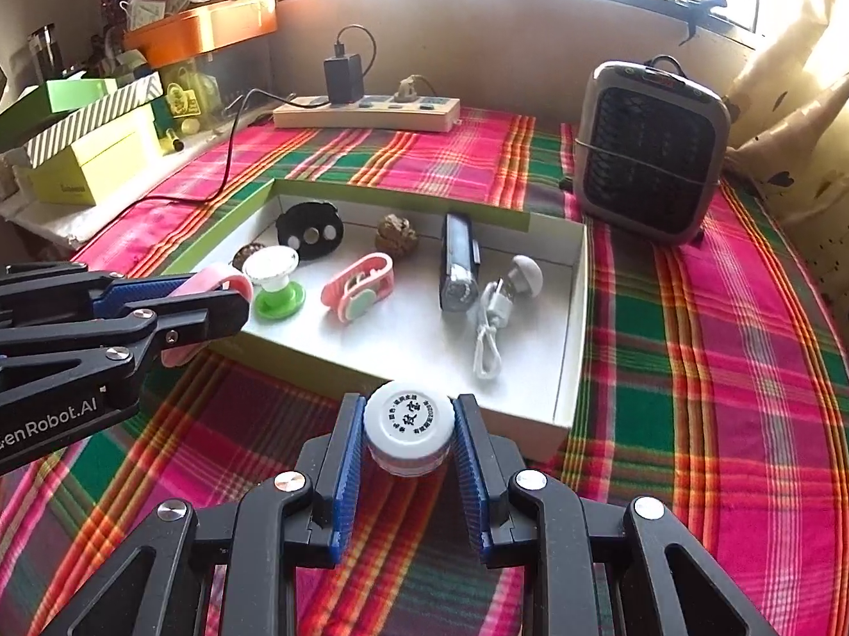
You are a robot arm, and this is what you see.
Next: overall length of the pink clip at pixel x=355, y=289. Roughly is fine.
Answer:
roughly 5 cm
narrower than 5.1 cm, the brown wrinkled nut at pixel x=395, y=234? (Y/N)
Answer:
Y
